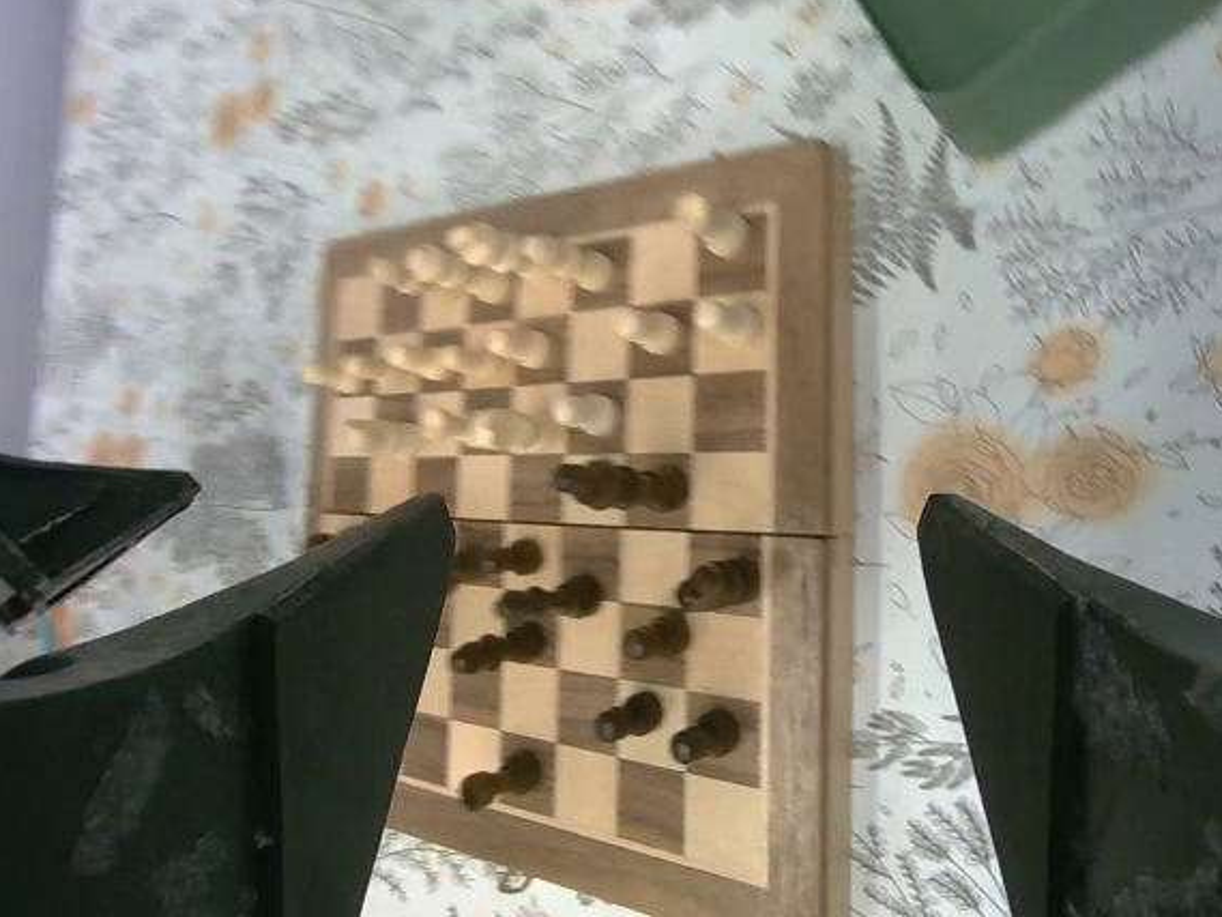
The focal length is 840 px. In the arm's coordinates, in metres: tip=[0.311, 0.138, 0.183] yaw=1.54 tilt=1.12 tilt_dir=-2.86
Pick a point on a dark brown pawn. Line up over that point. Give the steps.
Dark brown pawn: at (634, 718)
Going straight down, the gripper lands at: (949, 532)
Gap right in the picture ≈ -0.106 m
Gap up in the picture ≈ -0.065 m
Picture right, in the arm's axes = (cos(yaw), sin(yaw)) = (cos(1.54), sin(1.54)) = (0.031, 1.000)
Picture up, in the arm's axes = (-sin(yaw), cos(yaw)) = (-1.000, 0.031)
Move = gap right × picture right + gap up × picture up = -0.106 × (0.031, 1.000) + (-0.065) × (-1.000, 0.031) = (0.062, -0.108) m
New position = tip + move = (0.311, 0.138) + (0.062, -0.108) = (0.373, 0.030) m
Length of the move = √(0.062² + (-0.108)²) = 0.125 m
Lined up to begin with (within 0.02 m)? 0.125 ≥ 0.02, so no
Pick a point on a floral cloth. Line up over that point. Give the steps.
Floral cloth: at (1113, 316)
Going straight down, the gripper lands at: (949, 532)
Gap right in the picture ≈ 0.057 m
Gap up in the picture ≈ 0.068 m
Picture right, in the arm's axes = (cos(yaw), sin(yaw)) = (cos(1.54), sin(1.54)) = (0.031, 1.000)
Picture up, in the arm's axes = (-sin(yaw), cos(yaw)) = (-1.000, 0.031)
Move = gap right × picture right + gap up × picture up = 0.057 × (0.031, 1.000) + 0.068 × (-1.000, 0.031) = (-0.066, 0.059) m
New position = tip + move = (0.311, 0.138) + (-0.066, 0.059) = (0.245, 0.197) m
Length of the move = √((-0.066)² + 0.059²) = 0.089 m
Lined up to begin with (within 0.02 m)? 0.089 ≥ 0.02, so no
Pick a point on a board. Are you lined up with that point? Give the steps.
Board: at (739, 832)
Going straight down, the gripper lands at: (949, 532)
Gap right in the picture ≈ -0.073 m
Gap up in the picture ≈ -0.104 m
Picture right, in the arm's axes = (cos(yaw), sin(yaw)) = (cos(1.54), sin(1.54)) = (0.031, 1.000)
Picture up, in the arm's axes = (-sin(yaw), cos(yaw)) = (-1.000, 0.031)
Move = gap right × picture right + gap up × picture up = -0.073 × (0.031, 1.000) + (-0.104) × (-1.000, 0.031) = (0.102, -0.076) m
New position = tip + move = (0.311, 0.138) + (0.102, -0.076) = (0.413, 0.062) m
Length of the move = √(0.102² + (-0.076)²) = 0.127 m
Lined up (within 0.02 m)? 0.127 ≥ 0.02, so no
